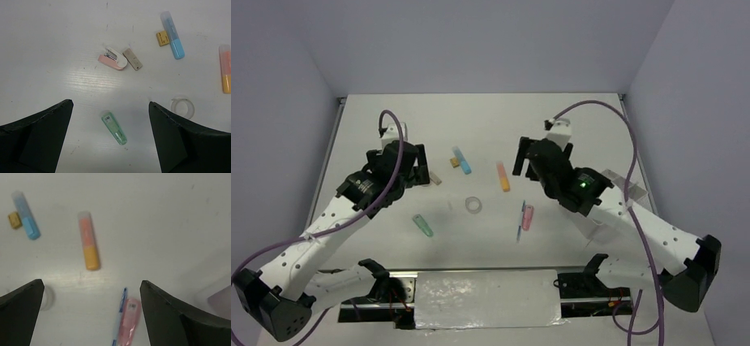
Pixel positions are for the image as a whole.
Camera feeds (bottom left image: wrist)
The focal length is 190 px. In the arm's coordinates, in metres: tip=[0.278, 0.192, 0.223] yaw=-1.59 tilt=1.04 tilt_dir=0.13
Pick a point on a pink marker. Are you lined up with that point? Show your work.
Pink marker: at (128, 323)
Going straight down, the gripper lands at: (124, 287)
Gap right in the picture: about 0.007 m
Gap up in the picture: about -0.062 m
Picture right, in the arm's axes = (cos(yaw), sin(yaw)) = (cos(-1.59), sin(-1.59)) = (-0.019, -1.000)
Picture up, in the arm's axes = (-sin(yaw), cos(yaw)) = (1.000, -0.019)
Move = gap right * picture right + gap up * picture up = 0.007 * (-0.019, -1.000) + (-0.062) * (1.000, -0.019) = (-0.062, -0.006) m
Target = tip + move = (0.278, 0.192) + (-0.062, -0.006) = (0.216, 0.186) m
Length of the move = sqrt((-0.062)^2 + (-0.006)^2) = 0.062 m
Lined up (within 0.02 m)? 0.062 >= 0.02, so no
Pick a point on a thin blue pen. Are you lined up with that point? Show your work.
Thin blue pen: at (116, 328)
Going straight down, the gripper lands at: (124, 287)
Gap right in the picture: about -0.016 m
Gap up in the picture: about -0.073 m
Picture right, in the arm's axes = (cos(yaw), sin(yaw)) = (cos(-1.59), sin(-1.59)) = (-0.019, -1.000)
Picture up, in the arm's axes = (-sin(yaw), cos(yaw)) = (1.000, -0.019)
Move = gap right * picture right + gap up * picture up = -0.016 * (-0.019, -1.000) + (-0.073) * (1.000, -0.019) = (-0.073, 0.017) m
Target = tip + move = (0.278, 0.192) + (-0.073, 0.017) = (0.205, 0.209) m
Length of the move = sqrt((-0.073)^2 + 0.017^2) = 0.075 m
Lined up (within 0.02 m)? 0.075 >= 0.02, so no
